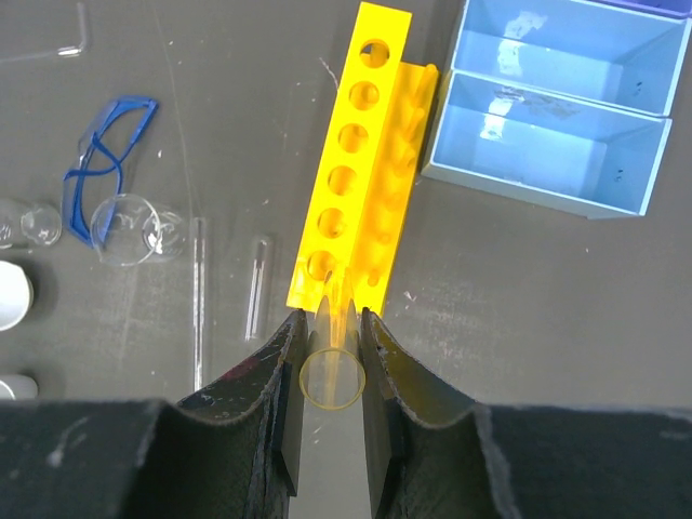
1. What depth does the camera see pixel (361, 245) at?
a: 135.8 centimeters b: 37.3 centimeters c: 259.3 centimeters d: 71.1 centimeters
b: 37.3 centimeters
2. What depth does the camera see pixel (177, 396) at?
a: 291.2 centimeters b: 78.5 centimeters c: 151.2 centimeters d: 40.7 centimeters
d: 40.7 centimeters
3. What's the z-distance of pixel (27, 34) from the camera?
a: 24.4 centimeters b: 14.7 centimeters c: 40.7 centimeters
c: 40.7 centimeters
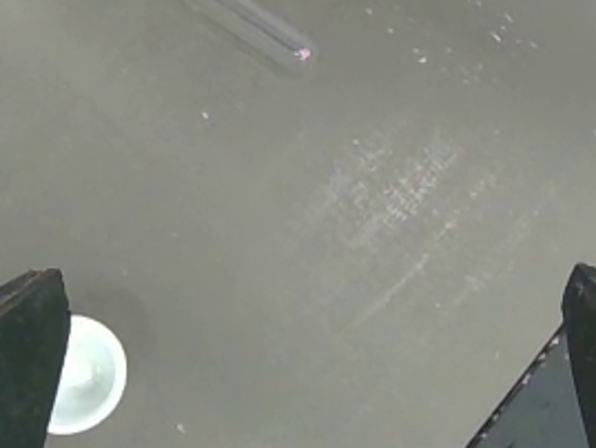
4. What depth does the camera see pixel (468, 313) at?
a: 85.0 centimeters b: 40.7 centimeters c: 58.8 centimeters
b: 40.7 centimeters
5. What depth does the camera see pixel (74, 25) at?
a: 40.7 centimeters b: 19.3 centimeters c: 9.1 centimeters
a: 40.7 centimeters
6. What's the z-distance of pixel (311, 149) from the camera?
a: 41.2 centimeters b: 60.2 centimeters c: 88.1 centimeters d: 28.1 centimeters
a: 41.2 centimeters
